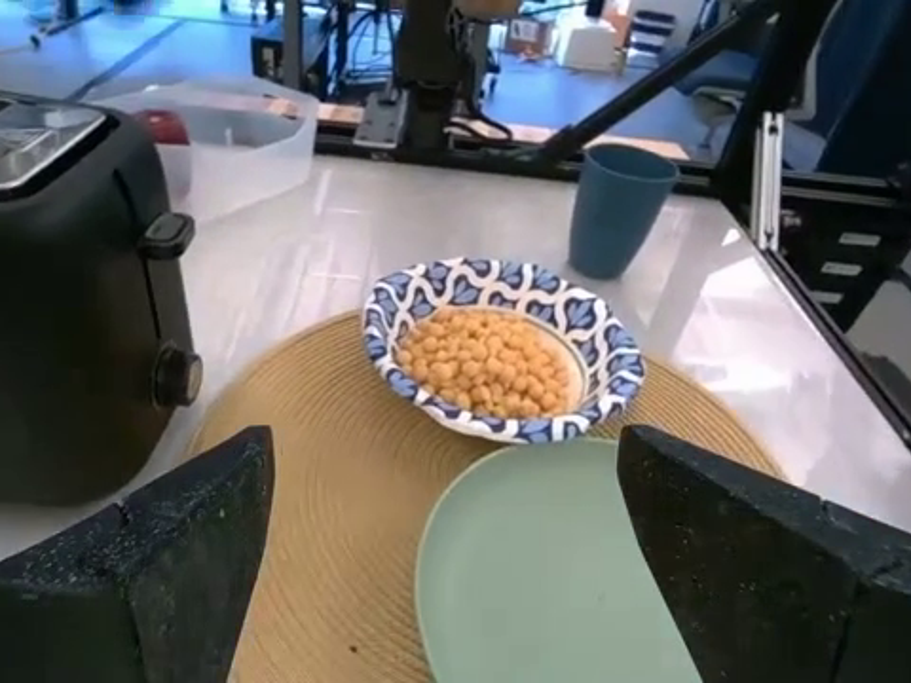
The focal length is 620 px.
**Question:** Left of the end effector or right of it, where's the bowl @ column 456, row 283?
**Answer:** Right

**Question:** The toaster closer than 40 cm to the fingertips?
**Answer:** Yep

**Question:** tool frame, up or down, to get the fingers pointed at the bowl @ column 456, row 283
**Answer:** Down

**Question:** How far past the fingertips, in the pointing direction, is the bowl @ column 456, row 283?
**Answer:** Approx. 37.3 cm

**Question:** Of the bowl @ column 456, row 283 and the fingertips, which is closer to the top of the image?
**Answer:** The bowl @ column 456, row 283

